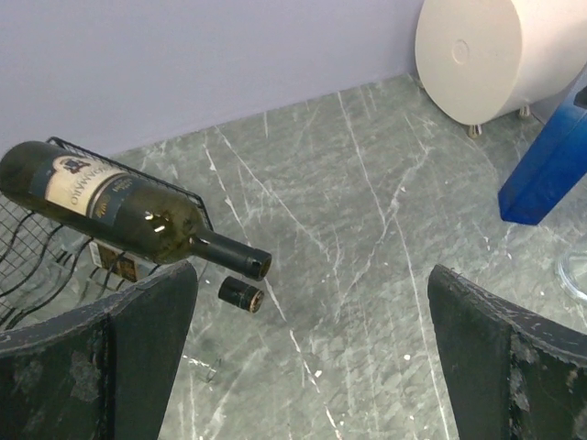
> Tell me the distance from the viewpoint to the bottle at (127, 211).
37.4 centimetres.
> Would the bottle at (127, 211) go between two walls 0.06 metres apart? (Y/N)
N.
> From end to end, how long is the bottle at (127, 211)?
29.4 centimetres.
